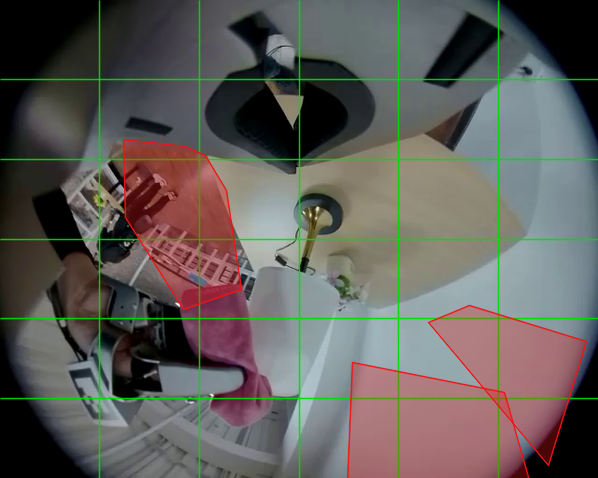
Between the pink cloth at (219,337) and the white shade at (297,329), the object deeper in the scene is the white shade.
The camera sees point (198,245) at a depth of 3306 millimeters.
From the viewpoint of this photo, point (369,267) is 518 millimeters away.
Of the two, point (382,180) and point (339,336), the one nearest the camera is point (382,180).
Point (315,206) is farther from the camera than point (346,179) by 57 millimeters.
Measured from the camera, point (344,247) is 463 millimeters away.
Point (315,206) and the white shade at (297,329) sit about 257 millimeters from each other.
